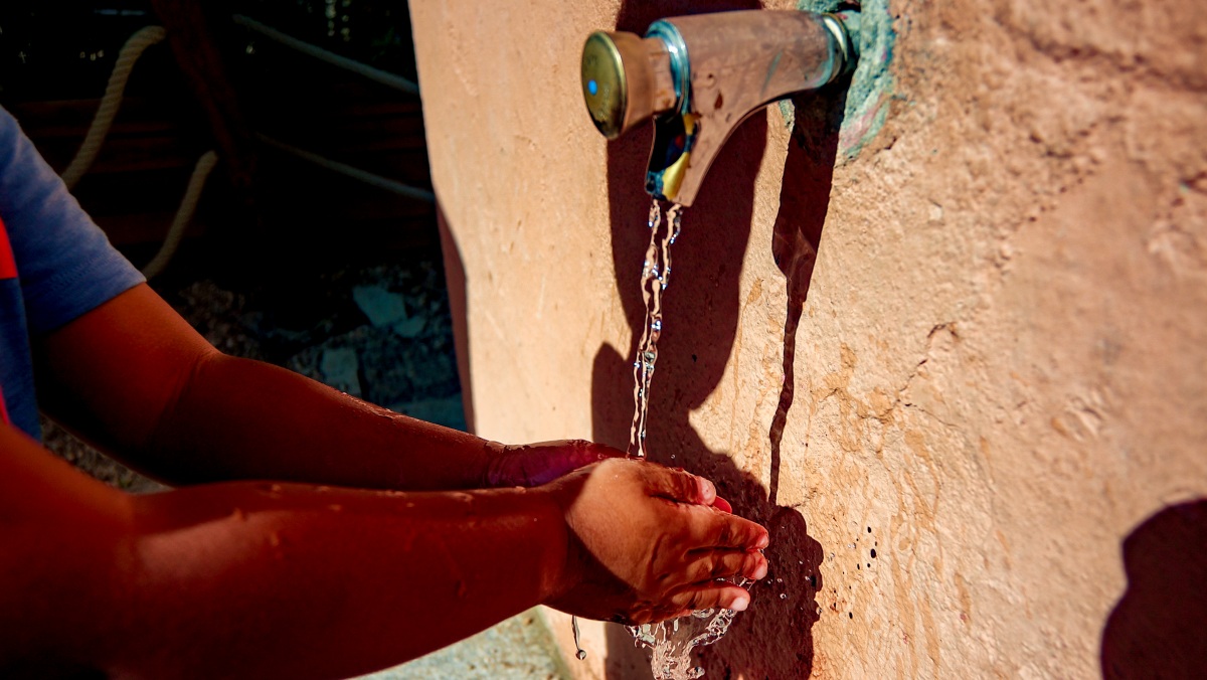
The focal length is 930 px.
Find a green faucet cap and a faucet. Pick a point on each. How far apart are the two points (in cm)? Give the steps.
Green faucet cap: pixel (605, 83), depth ≈ 34.3 cm
Faucet: pixel (707, 79), depth ≈ 34.8 cm
Gap in the image plane ≈ 3.8 cm
Depth gap = 34.8 − 34.3 = 0.5 cm
Total distance = √(gap in the image plane² + depth gap²) = √(3.8² + 0.5²) = 3.8 cm
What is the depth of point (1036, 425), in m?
0.339
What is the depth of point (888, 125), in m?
0.368
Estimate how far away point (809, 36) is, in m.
0.362
